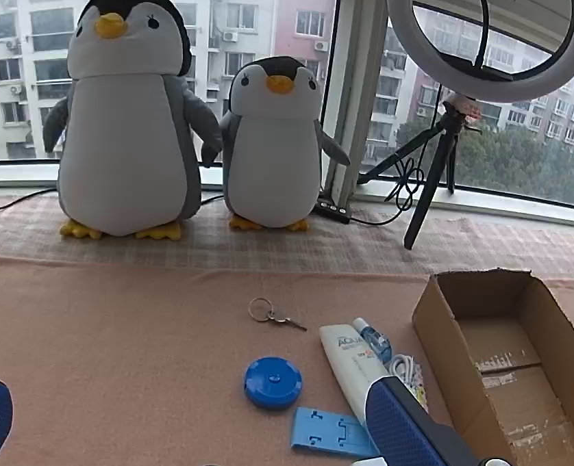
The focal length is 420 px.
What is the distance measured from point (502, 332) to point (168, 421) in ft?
1.234

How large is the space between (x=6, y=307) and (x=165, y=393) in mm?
193

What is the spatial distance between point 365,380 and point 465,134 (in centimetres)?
48.7

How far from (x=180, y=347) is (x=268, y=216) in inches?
8.50

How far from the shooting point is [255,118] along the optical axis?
465 millimetres

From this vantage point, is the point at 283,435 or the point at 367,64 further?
the point at 367,64

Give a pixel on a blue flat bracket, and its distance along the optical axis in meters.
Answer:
[325, 431], 0.309 meters

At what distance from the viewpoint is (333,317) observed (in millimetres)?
426

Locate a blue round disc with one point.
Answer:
(272, 381)

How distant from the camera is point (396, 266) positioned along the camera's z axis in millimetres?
523

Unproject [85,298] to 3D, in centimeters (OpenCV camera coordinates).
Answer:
(-19.9, 6.6, 38.4)

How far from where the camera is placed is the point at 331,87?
0.552m

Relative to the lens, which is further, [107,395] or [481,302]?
[481,302]

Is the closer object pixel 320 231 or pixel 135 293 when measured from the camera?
pixel 135 293

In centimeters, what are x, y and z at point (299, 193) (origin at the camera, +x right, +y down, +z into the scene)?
(1.6, -4.8, 51.2)

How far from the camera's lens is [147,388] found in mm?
317

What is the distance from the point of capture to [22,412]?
0.266 m

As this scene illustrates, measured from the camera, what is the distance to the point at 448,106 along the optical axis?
0.504 m

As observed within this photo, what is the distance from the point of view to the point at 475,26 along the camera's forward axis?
1.735ft
